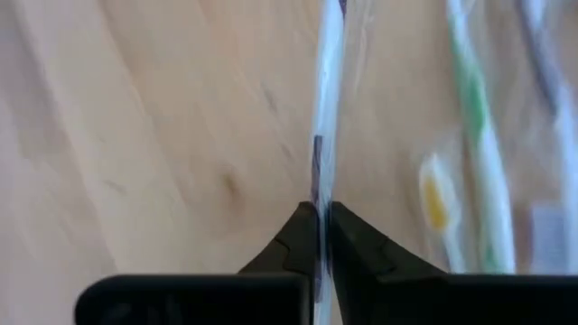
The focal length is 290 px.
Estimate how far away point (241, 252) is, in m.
0.14
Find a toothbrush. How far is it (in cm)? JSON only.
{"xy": [440, 203], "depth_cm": 12.7}
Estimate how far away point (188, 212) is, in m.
0.14
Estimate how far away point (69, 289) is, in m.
0.15
